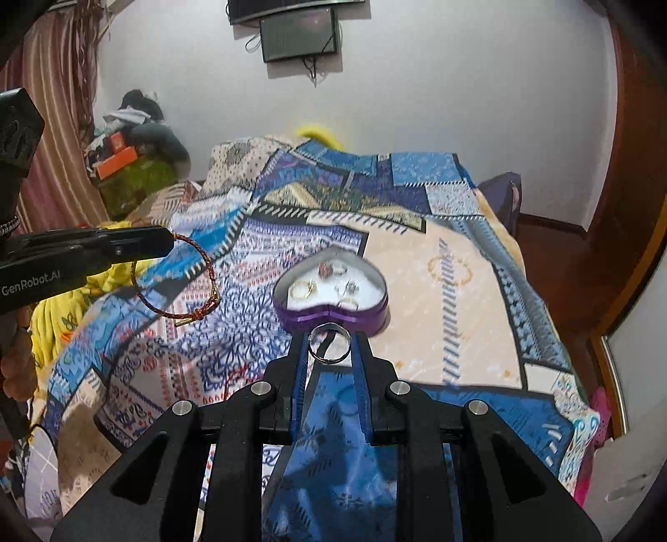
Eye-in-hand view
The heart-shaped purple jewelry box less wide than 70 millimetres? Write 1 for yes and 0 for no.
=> 0
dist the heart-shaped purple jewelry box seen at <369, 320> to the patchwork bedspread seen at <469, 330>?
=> ~93 millimetres
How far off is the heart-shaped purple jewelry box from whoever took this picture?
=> ~208 millimetres
